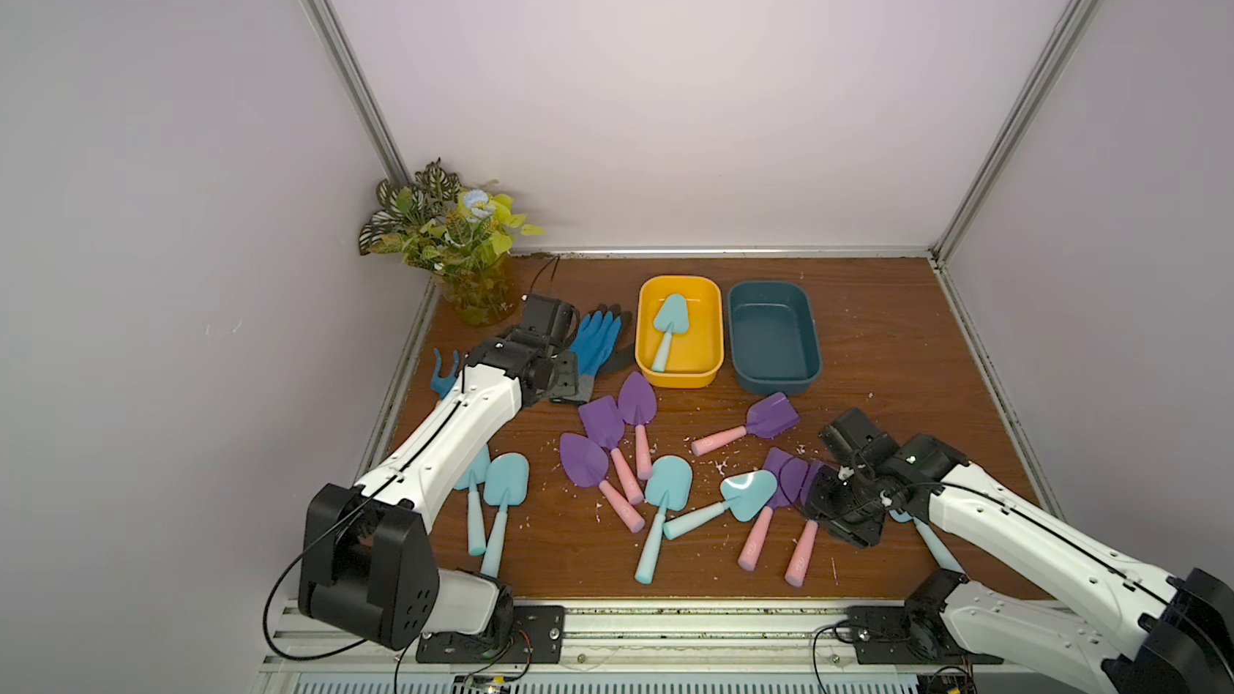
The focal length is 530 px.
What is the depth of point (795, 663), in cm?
73.4
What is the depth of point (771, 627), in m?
0.762
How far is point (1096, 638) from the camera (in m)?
0.490
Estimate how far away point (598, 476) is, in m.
0.891
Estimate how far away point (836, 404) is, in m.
0.996
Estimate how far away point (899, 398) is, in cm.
99.4
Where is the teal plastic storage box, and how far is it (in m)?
(771, 326), 1.089 m
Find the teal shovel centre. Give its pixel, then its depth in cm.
(668, 482), 88.4 cm
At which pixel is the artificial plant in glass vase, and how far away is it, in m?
(460, 231), 0.996 m
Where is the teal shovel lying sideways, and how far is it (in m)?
(743, 494), 0.868 m
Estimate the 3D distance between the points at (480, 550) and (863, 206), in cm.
98.0
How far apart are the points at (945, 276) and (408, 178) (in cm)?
121.1
